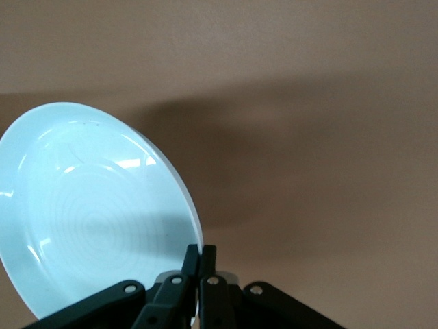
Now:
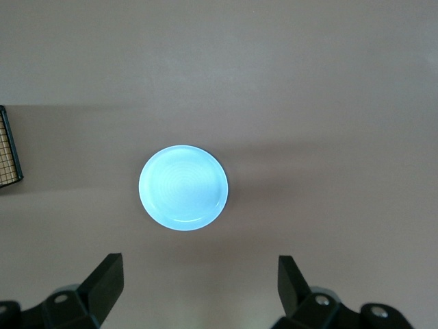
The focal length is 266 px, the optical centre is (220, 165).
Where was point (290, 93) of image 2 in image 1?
[402, 49]
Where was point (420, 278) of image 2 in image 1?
out of view
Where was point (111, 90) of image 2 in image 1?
[113, 63]
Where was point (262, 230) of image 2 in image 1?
[339, 251]
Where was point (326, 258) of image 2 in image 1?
[428, 285]
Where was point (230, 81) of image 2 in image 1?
[300, 36]
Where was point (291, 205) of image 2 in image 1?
[385, 219]
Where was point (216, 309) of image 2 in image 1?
out of view
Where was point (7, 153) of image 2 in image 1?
out of view
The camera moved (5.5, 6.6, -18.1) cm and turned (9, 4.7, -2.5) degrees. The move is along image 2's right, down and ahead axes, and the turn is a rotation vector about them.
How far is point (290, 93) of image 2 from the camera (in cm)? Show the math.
Match in image 1: (402, 49)
Lens distortion: small
With the camera's turn undone = (402, 49) rotated by (-9, -4.7, 2.5) degrees = (367, 107)
Shift in x = 367 - 290 = 77 px
Pixels from centre = 367 - 220 = 147 px
Depth = (focal length * move right - pixels from centre * move ahead) / shift = (266 * 5.5 - 147 * (-18.1)) / 77 = (1463 - (-2660.7)) / 77 = 4123.7 / 77 = 53.6 cm
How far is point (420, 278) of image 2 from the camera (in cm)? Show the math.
Match in image 1: out of view, so can't triangulate
Estimated depth: about 61.1 cm
